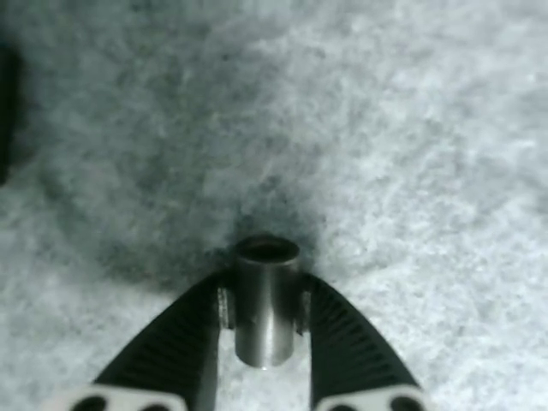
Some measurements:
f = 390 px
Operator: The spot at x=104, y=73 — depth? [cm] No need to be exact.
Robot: 9 centimetres.
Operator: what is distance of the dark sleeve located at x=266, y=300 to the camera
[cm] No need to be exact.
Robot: 11 centimetres.
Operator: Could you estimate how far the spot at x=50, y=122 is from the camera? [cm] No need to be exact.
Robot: 10 centimetres.
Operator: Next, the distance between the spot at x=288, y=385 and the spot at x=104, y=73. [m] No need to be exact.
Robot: 0.11 metres.
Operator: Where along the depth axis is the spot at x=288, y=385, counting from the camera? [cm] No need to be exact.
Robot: 13 centimetres.
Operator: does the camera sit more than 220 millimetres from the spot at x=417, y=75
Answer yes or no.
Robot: No.
